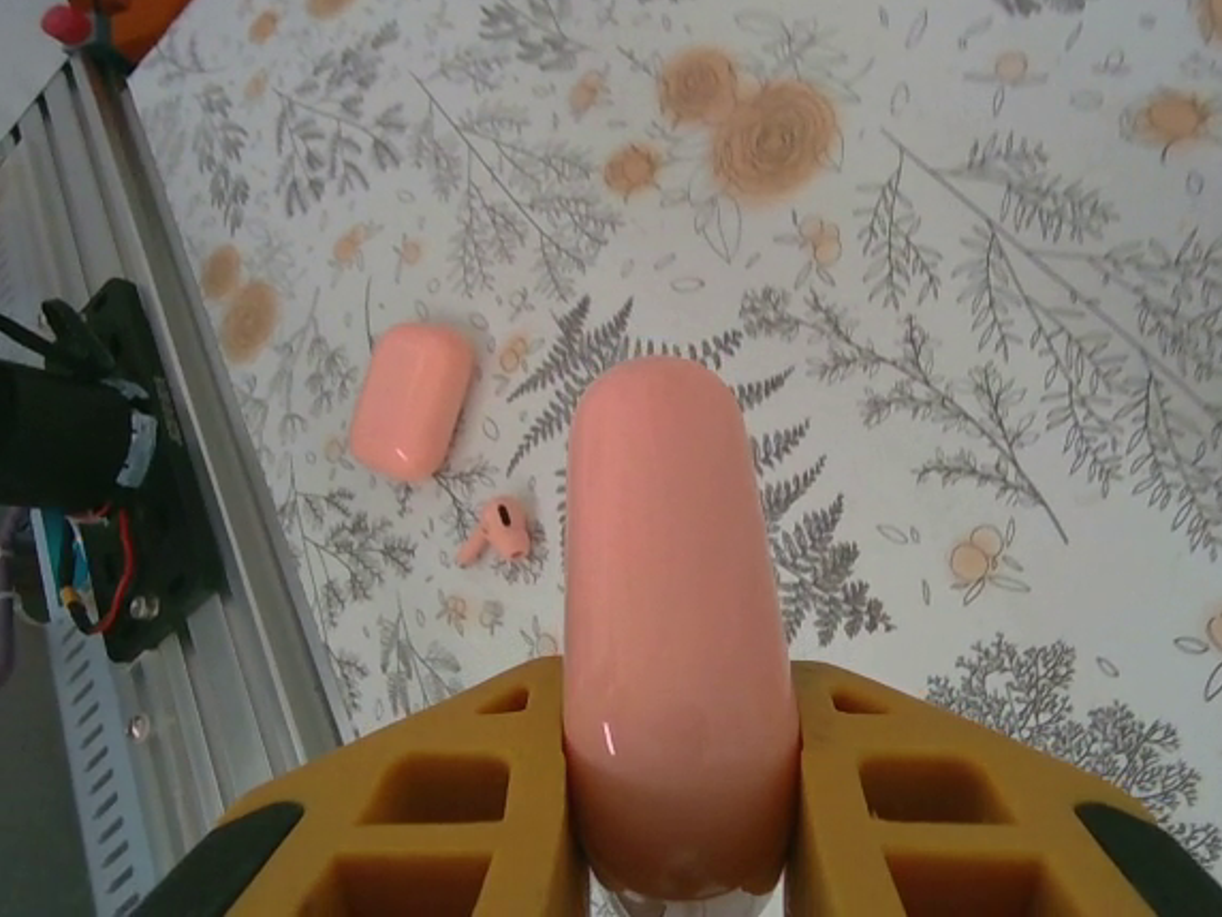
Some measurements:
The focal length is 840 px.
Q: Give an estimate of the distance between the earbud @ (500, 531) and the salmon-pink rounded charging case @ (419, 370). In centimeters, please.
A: 7.0
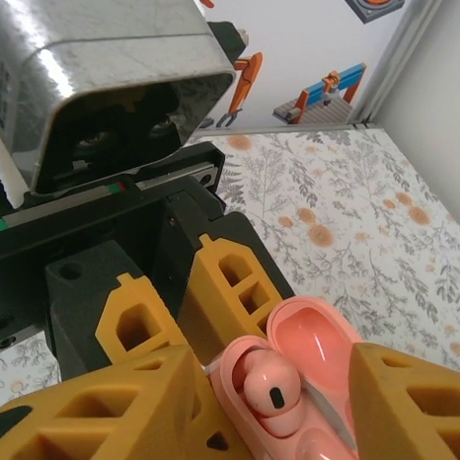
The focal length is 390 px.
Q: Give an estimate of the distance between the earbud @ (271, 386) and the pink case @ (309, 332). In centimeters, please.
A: 1.9
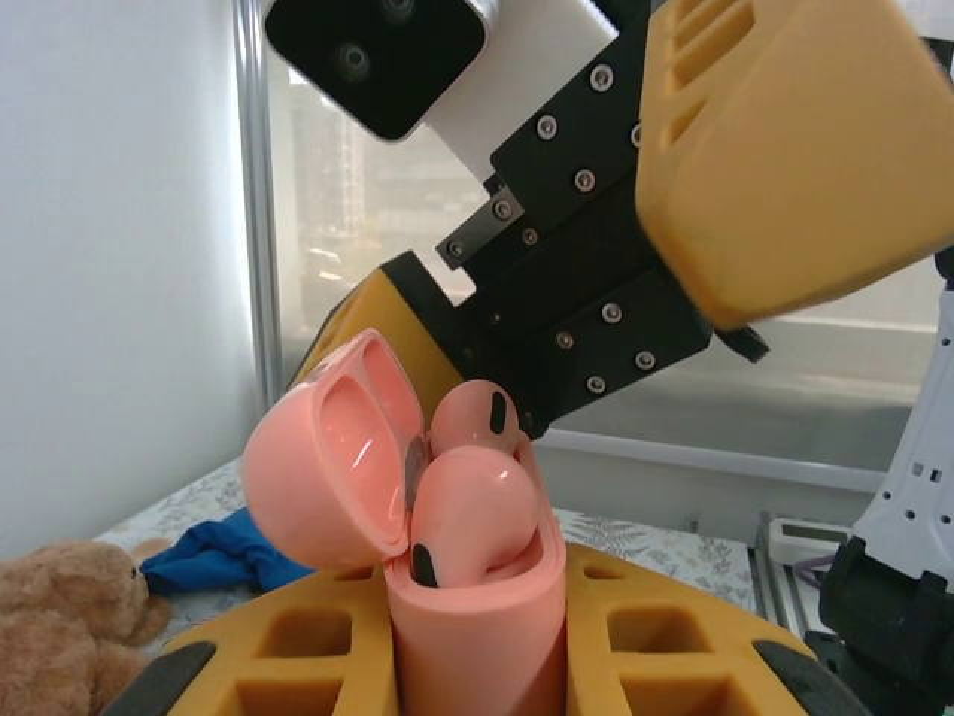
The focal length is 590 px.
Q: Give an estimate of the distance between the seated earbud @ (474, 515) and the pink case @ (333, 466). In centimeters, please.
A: 1.6
